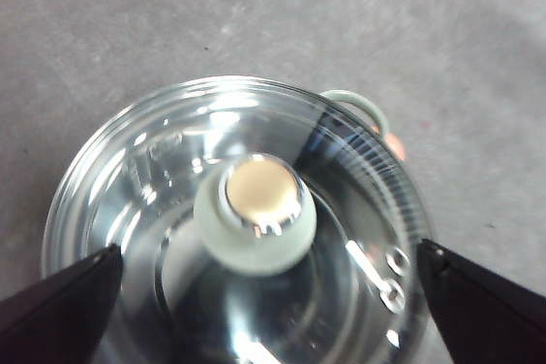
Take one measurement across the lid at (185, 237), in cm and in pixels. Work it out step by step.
Real size: about 24.3 cm
Edge pixels: (45, 237), (423, 237)
Apparent size = 423 - 45 = 378 px
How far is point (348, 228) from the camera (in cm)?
36.0
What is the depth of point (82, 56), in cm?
49.5
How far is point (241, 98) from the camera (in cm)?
33.6
